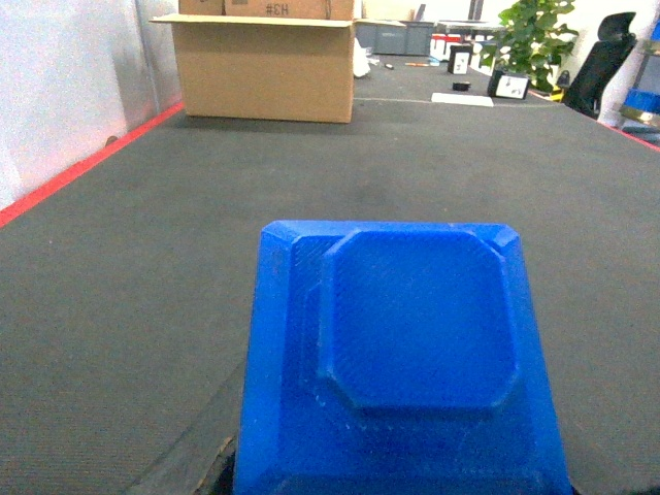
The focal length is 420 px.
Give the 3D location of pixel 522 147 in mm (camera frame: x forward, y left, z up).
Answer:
(1015, -444, 269)

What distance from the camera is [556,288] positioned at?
0.501 metres

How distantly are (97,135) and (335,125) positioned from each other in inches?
22.51

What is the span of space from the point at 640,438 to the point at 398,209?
44.3cm

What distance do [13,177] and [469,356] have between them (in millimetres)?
835

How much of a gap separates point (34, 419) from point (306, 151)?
0.721 m

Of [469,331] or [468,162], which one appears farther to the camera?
[468,162]

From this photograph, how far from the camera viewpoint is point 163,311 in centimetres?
44.3

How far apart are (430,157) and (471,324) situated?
2.983 ft

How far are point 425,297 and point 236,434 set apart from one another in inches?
1.42

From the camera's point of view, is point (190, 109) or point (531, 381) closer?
point (531, 381)

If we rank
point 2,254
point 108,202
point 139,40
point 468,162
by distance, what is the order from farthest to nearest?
point 139,40 → point 468,162 → point 108,202 → point 2,254

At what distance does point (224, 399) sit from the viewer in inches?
2.77

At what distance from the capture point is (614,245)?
0.600 meters

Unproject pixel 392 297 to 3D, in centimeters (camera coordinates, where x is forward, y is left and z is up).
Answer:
(6.5, -0.8, -0.6)

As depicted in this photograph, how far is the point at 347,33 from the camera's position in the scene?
1.014m

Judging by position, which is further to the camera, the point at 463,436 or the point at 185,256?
the point at 185,256

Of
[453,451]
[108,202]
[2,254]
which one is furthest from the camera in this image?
[108,202]

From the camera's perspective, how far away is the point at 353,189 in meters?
0.752

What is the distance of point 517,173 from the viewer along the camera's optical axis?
0.859 meters

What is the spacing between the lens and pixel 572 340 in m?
0.423

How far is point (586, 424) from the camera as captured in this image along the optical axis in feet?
1.115

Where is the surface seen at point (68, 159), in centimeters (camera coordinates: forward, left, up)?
(80.6, 52.8, 19.2)
